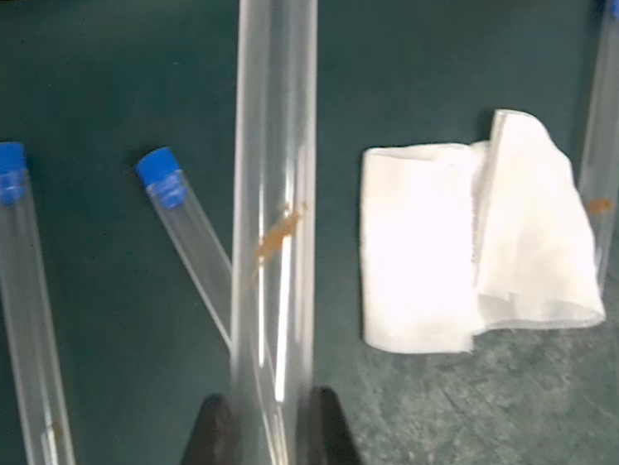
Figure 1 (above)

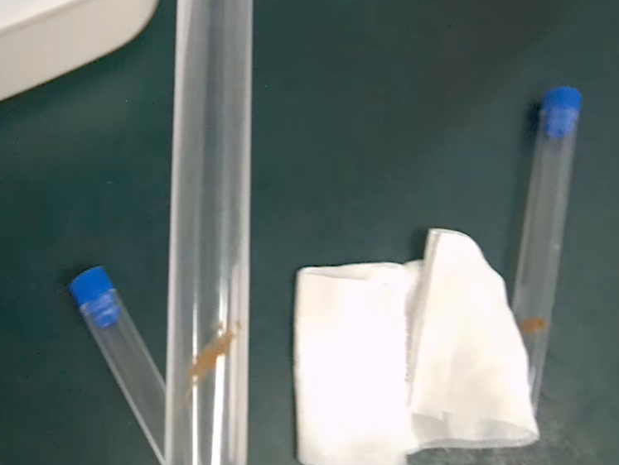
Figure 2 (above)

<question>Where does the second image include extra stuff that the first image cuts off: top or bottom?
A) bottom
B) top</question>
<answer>B) top</answer>
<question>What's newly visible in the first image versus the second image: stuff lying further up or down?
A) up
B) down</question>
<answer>B) down</answer>
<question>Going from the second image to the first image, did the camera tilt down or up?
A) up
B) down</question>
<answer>B) down</answer>
